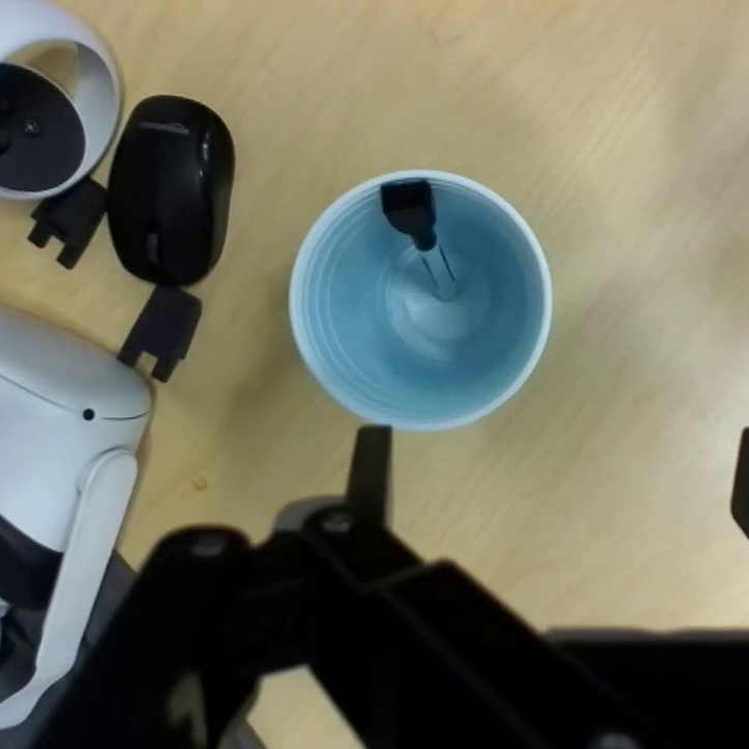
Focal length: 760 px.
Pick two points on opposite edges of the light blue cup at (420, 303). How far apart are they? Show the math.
Actual span ≈ 9.5 cm
Opposite edges: (420, 171), (420, 430)
Span in pixels = 430 - 171 = 259 px
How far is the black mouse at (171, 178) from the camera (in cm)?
38.4
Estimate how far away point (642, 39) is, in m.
0.37
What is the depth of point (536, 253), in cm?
27.3
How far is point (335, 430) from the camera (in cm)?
41.2
